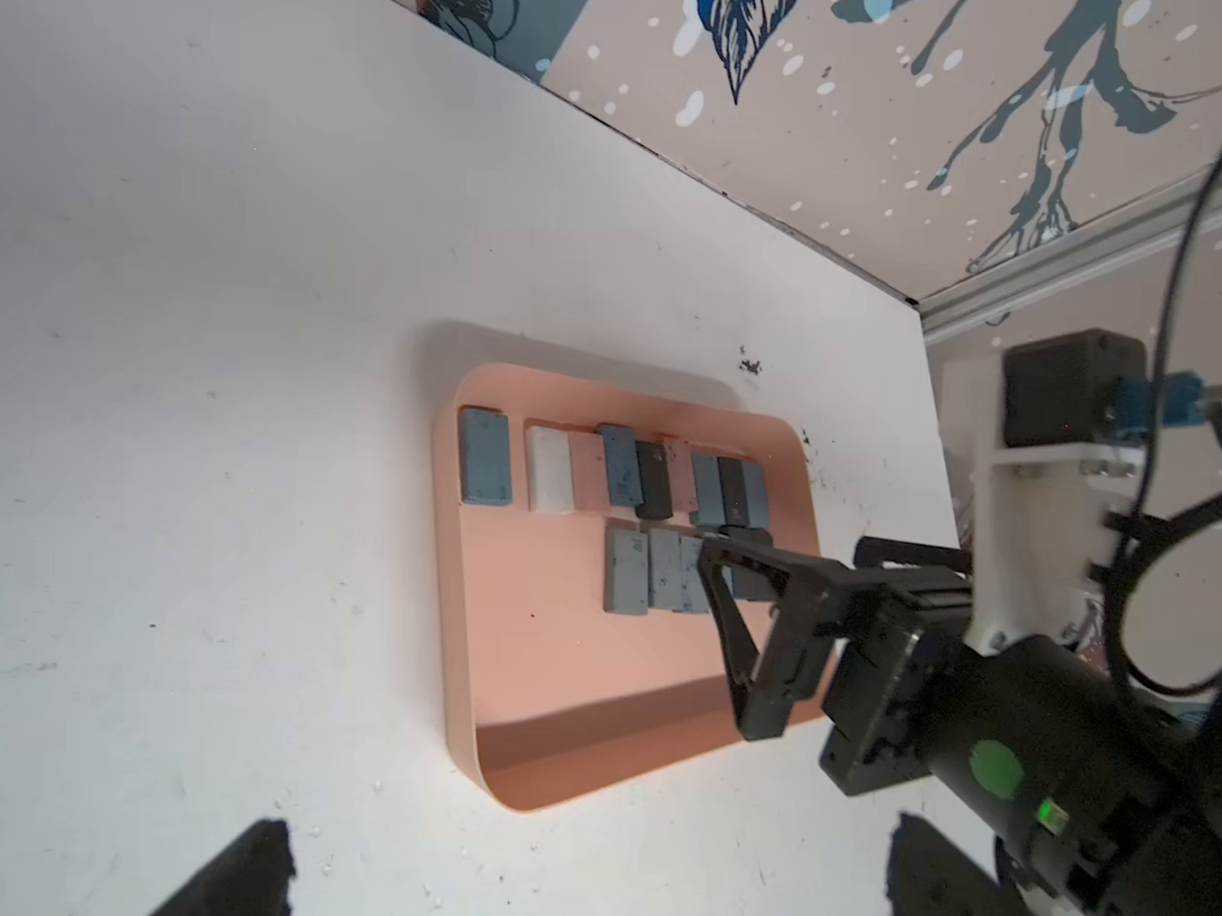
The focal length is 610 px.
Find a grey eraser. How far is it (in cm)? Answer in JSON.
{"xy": [628, 543], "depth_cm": 35.1}
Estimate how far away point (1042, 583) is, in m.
0.195
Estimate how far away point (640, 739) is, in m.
0.343
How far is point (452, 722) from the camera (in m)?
0.271
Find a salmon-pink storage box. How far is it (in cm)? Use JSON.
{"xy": [585, 695], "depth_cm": 32.8}
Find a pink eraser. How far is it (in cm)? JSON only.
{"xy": [585, 441], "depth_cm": 35.1}
